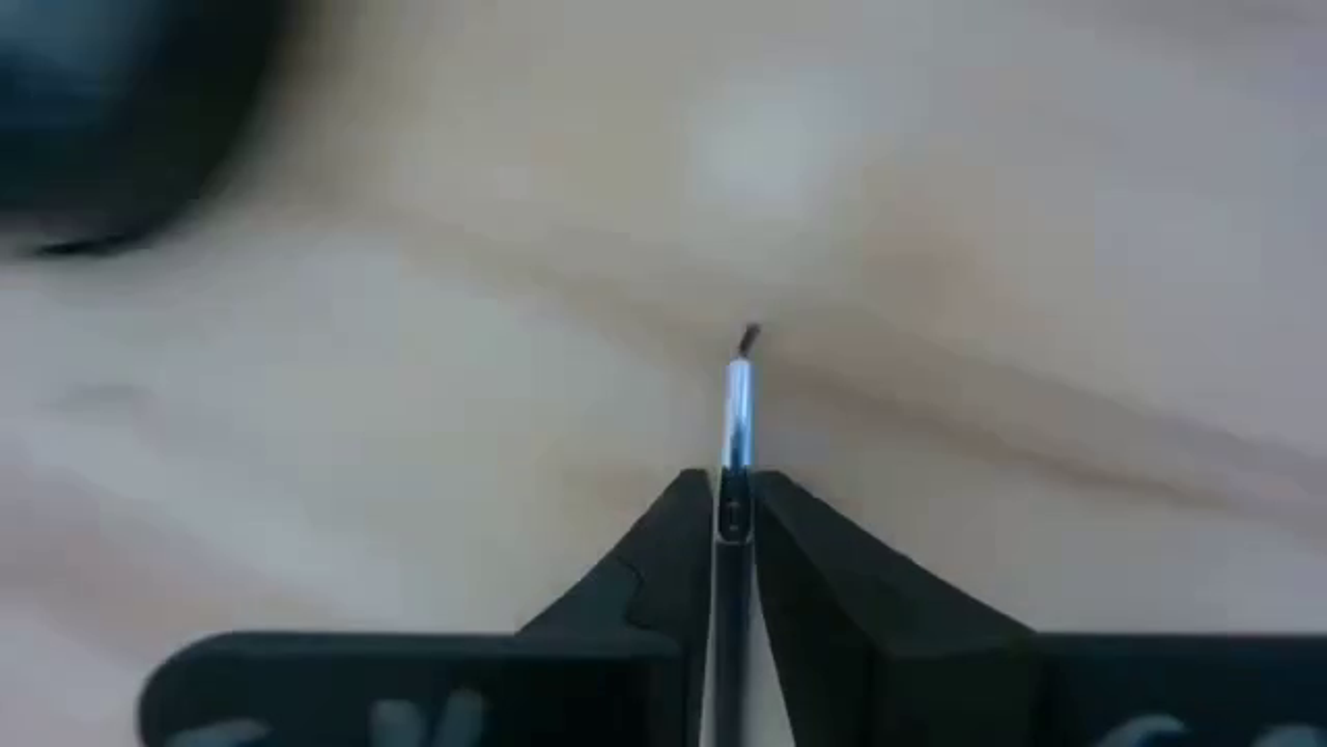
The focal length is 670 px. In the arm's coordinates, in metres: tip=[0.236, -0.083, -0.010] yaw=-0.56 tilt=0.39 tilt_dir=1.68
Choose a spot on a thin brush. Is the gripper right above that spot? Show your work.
Thin brush: pixel (735, 405)
Going straight down, the gripper lands at: (740, 476)
Gap right in the picture ≈ -0.001 m
Gap up in the picture ≈ 0.013 m
Picture right, in the arm's axes = (cos(yaw), sin(yaw)) = (cos(-0.56), sin(-0.56)) = (0.847, -0.531)
Picture up, in the arm's axes = (-sin(yaw), cos(yaw)) = (0.531, 0.847)
Move = gap right * picture right + gap up * picture up = -0.001 * (0.847, -0.531) + 0.013 * (0.531, 0.847) = (0.006, 0.012) m
Target = tip + move = (0.236, -0.083) + (0.006, 0.012) = (0.242, -0.071) m
Length of the move = sqrt(0.006^2 + 0.012^2) = 0.013 m
Lined up (within 0.02 m)? 0.013 < 0.02, so yes
